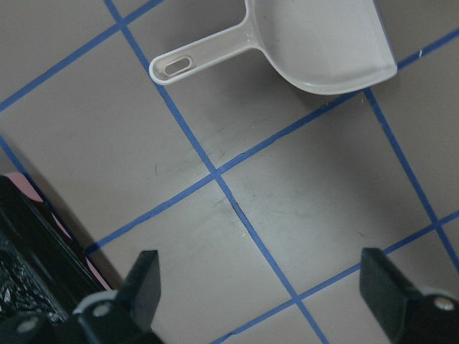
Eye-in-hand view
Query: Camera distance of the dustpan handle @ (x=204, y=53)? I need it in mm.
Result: Around 375 millimetres.
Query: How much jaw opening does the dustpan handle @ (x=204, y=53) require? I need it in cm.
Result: Maybe 3.1 centimetres.
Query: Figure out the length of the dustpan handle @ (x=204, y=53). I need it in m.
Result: Roughly 0.128 metres.
